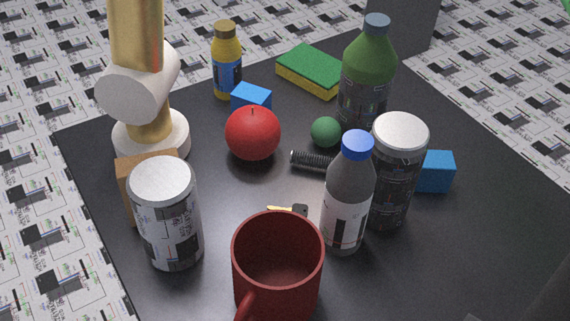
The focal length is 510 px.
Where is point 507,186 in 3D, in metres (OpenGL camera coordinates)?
(0.288, -0.033, -0.663)

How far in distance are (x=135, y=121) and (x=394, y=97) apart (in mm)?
389

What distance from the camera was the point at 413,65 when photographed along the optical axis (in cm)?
213.6

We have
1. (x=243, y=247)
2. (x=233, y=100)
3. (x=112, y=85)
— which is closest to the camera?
(x=243, y=247)

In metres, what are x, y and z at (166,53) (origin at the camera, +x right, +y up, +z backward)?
(-0.139, 0.126, -0.602)

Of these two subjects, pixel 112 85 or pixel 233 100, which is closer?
pixel 112 85

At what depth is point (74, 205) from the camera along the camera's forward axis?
5.186ft

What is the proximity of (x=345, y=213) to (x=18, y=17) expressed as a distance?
7.436 feet

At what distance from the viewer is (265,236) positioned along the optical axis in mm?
542

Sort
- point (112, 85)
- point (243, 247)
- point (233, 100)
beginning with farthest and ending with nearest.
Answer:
point (233, 100) > point (112, 85) > point (243, 247)

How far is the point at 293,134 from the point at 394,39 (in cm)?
144.4

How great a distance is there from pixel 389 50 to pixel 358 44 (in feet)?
0.12

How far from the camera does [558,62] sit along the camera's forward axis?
2.18 meters

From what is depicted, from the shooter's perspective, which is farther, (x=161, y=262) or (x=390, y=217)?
(x=390, y=217)

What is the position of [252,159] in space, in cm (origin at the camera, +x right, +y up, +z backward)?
(-4.1, 0.1, -65.6)

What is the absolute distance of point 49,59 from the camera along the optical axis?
2.08 meters

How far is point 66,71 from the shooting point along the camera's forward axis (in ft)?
6.67

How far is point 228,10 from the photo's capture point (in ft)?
7.81

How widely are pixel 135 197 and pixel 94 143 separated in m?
0.25

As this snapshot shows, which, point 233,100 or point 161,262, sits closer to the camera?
point 161,262

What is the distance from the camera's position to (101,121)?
2.363 feet

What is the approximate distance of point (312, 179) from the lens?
65.9 cm

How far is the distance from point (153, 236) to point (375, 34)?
33.8cm
